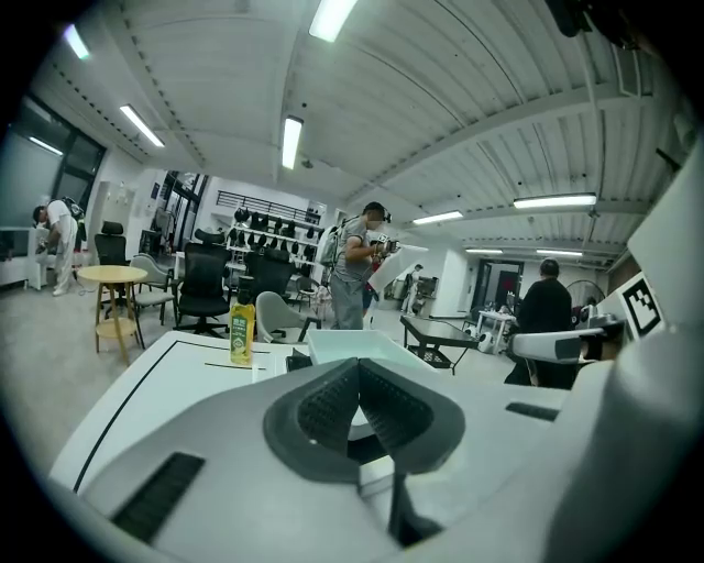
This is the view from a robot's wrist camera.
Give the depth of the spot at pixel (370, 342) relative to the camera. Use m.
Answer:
0.32
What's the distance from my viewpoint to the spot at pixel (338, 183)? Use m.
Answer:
3.22
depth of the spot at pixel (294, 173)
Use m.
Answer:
2.97
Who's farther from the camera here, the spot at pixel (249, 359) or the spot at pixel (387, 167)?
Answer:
spot at pixel (387, 167)
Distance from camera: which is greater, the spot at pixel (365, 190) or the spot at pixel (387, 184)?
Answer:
spot at pixel (365, 190)
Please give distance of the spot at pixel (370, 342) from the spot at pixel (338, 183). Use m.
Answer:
3.64
